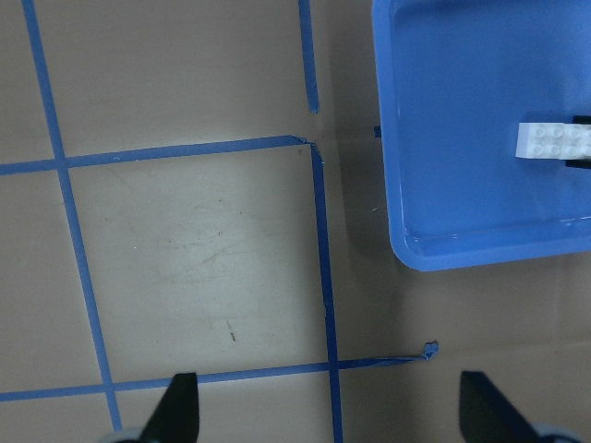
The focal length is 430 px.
For this image, determine the depth of the blocks at [550, 140]. Use cm.
Answer:
38.8cm.
How far off is the blocks at [550, 140] from the spot at [455, 190]? Use cm.
Answer:
9.2cm.
please estimate depth for the spot at [121, 336]
Use cm.
Answer:
44.3cm.
Give me the range from the camera to the spot at [217, 262]. Use cm.
Answer:
42.8cm.
depth from camera for the spot at [553, 257]
Use cm.
Answer:
43.5cm.
Give me the range from the camera to the spot at [3, 37]. Use cm.
Answer:
37.8cm.
